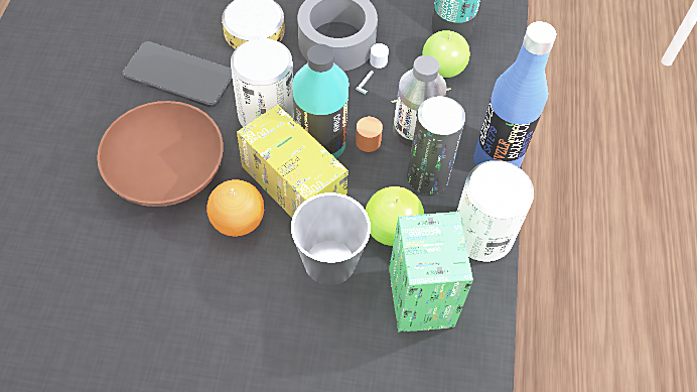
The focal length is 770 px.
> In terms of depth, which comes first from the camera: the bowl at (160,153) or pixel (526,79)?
pixel (526,79)
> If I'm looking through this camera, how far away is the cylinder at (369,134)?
38.0 inches
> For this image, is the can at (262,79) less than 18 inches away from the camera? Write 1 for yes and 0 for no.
0
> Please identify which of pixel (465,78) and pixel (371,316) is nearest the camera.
pixel (371,316)
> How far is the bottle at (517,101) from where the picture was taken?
33.5 inches
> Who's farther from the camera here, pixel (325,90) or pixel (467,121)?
pixel (467,121)
